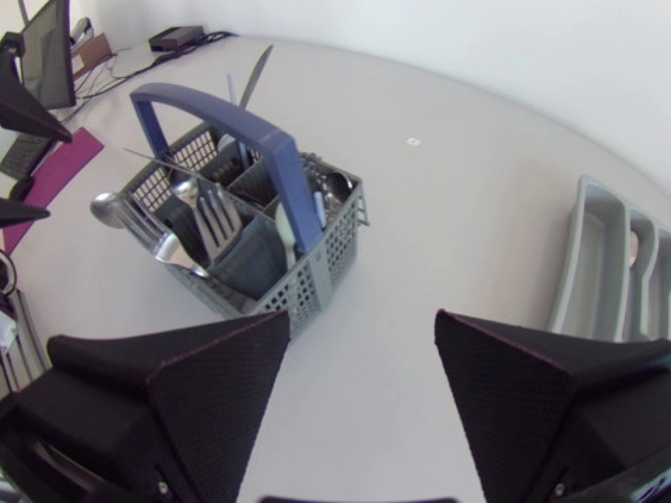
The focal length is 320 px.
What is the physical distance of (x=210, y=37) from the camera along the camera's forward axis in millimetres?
831

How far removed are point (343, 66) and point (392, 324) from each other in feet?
1.93

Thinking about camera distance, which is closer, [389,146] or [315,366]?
[315,366]

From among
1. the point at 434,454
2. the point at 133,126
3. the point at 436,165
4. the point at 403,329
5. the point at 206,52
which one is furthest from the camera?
the point at 206,52

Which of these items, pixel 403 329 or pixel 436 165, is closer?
pixel 403 329

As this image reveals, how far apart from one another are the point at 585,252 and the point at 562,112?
353mm

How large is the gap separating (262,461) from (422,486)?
0.15 meters

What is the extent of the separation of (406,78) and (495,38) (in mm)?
214

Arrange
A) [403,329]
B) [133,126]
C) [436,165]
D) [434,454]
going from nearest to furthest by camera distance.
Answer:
1. [434,454]
2. [403,329]
3. [436,165]
4. [133,126]

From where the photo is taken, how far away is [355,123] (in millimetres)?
501

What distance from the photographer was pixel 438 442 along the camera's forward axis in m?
0.25

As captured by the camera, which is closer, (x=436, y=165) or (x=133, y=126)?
(x=436, y=165)

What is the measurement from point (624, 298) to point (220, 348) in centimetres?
39.3

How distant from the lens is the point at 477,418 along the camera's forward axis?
0.243 ft

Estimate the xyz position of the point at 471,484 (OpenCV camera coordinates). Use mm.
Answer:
(119, 221, 218)

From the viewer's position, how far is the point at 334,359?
29.9 cm

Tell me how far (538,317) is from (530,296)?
2.8 centimetres

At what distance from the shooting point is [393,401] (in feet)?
0.89

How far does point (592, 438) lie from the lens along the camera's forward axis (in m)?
0.03

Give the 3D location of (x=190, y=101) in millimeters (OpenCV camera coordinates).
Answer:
(-97, -96, 176)

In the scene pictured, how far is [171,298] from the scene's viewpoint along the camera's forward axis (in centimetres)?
34.5

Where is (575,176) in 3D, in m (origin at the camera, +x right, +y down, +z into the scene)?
(0.405, -0.124, 0.417)

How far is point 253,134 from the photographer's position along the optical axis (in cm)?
15.9
